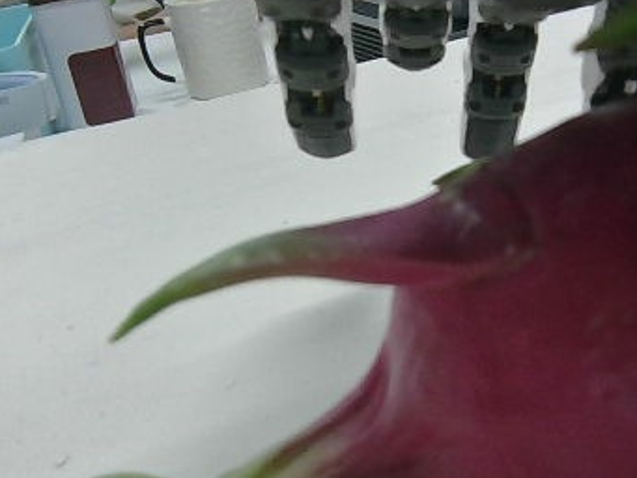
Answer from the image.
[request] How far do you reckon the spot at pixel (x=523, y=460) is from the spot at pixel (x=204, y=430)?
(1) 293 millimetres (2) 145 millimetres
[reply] 2
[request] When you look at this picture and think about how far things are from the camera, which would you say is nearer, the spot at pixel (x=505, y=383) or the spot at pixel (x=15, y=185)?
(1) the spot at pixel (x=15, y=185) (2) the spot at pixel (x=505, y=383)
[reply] 2
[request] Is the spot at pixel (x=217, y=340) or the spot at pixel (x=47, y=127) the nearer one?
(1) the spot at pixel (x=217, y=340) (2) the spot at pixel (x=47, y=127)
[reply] 1
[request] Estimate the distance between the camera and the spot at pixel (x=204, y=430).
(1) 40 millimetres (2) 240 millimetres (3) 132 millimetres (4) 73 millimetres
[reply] 2
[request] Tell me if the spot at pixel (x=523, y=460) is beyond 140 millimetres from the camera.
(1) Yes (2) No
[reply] 2
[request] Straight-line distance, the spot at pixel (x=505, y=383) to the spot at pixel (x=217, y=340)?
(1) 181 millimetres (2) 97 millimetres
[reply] 1
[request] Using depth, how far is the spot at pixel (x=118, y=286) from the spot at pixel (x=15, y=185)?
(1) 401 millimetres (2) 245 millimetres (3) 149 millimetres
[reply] 3
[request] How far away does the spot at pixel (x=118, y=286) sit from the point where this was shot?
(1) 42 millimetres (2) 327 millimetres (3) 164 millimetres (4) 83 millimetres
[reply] 2
